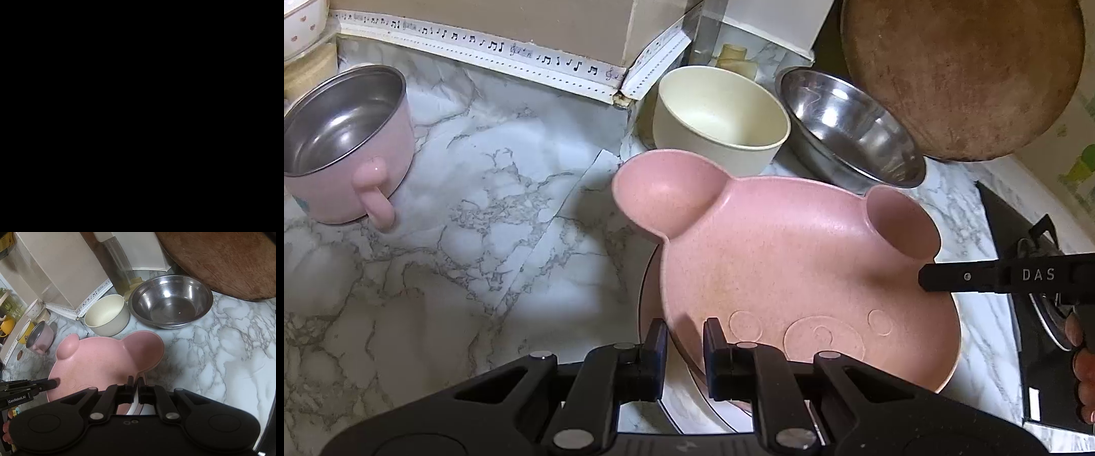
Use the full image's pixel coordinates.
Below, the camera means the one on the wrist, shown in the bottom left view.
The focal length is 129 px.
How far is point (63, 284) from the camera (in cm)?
25.2
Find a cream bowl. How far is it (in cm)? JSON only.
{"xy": [108, 315], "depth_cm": 35.1}
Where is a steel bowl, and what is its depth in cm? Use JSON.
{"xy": [170, 301], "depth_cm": 30.9}
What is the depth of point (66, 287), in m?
0.261
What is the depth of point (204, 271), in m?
0.246
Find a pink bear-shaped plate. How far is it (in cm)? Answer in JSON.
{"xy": [96, 363], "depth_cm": 24.4}
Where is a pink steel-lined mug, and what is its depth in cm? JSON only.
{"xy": [40, 337], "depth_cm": 34.3}
